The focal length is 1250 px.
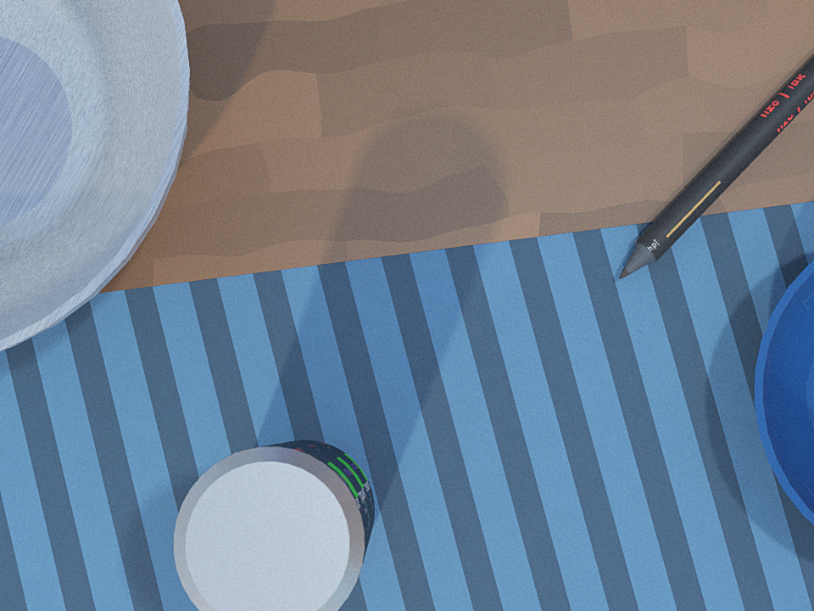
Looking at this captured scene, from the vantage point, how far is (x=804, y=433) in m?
0.472

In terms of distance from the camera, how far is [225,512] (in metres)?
0.344

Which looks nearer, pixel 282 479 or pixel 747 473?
pixel 282 479

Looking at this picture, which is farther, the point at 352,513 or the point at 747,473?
the point at 747,473

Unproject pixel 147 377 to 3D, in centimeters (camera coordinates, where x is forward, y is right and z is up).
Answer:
(48.1, -10.0, -2.8)

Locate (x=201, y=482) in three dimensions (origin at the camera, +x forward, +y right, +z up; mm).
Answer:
(347, -57, -49)

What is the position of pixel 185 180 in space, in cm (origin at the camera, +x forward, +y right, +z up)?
(48.7, -8.6, 4.9)

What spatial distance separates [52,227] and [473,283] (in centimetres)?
16.3

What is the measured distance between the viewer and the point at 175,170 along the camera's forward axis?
416 millimetres

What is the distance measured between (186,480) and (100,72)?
160 millimetres

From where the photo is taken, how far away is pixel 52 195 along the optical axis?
48.2 cm

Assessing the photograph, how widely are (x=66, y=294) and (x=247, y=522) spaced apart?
5.52 inches

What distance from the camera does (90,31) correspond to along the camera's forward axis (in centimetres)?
47.9

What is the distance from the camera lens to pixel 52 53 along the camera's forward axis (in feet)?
1.595

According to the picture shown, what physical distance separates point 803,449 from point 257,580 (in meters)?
0.229

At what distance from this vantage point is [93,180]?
47.9cm

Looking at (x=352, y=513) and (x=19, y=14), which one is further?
(x=19, y=14)

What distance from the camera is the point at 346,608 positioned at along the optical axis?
0.473 meters

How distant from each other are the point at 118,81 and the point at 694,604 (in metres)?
0.295

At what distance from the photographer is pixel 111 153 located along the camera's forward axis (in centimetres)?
47.7

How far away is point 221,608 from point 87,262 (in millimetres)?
164
